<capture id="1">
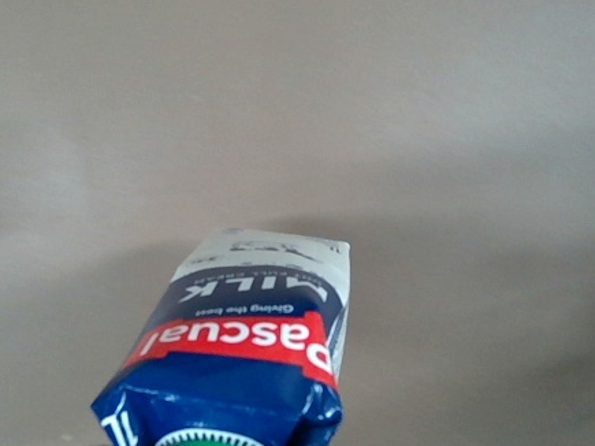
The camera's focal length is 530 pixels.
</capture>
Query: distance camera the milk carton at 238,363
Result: 0.120 m.
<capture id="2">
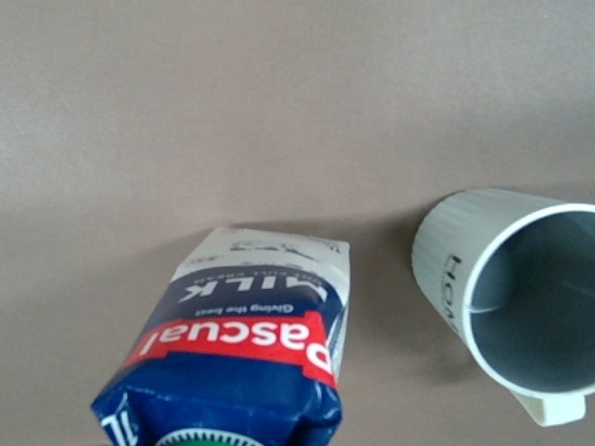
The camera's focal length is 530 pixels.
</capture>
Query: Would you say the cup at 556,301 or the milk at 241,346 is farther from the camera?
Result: The cup.
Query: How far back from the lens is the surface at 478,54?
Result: 0.295 m.
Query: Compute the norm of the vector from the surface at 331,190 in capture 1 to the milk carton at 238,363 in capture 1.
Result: 0.268 m.
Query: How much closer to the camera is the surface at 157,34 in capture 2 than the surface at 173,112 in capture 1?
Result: 0.076 m.
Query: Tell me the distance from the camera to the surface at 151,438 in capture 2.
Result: 0.116 m.
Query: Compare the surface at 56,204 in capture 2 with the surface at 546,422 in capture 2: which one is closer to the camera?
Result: The surface at 546,422 in capture 2.
